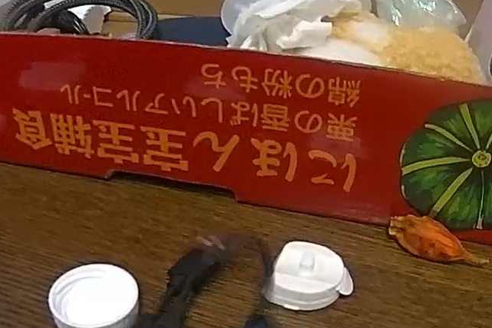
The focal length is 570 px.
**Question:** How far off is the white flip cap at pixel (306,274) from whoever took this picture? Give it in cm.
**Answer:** Approximately 19.4 cm.

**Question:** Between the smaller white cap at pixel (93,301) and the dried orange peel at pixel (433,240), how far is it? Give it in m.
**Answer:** Somewhere around 0.128 m.

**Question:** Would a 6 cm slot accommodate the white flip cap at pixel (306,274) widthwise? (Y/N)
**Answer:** Y

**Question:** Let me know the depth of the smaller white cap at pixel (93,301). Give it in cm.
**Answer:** It's about 18.6 cm away.

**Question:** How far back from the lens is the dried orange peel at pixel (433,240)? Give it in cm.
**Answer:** Looks like 20.7 cm.

